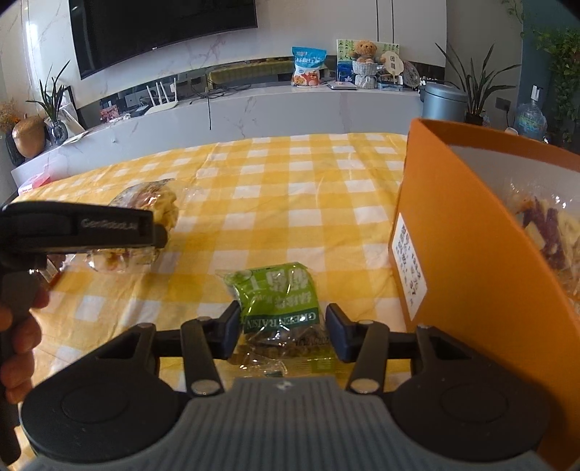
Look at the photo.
[INFO] the point at (125, 146) depth estimate: 1354 mm
[INFO] the point at (477, 113) / the point at (175, 254) distance: 1861 mm
[INFO] viewer distance to the point at (314, 22): 1140 mm
[INFO] straight-line distance the point at (87, 200) to the point at (314, 22): 1499 mm
[INFO] the point at (87, 200) farther than the point at (408, 365) by: 201 mm
[INFO] less depth (the point at (220, 199) vs the point at (175, 254)): the point at (175, 254)
[INFO] the point at (477, 113) depth (from camera): 1246 mm
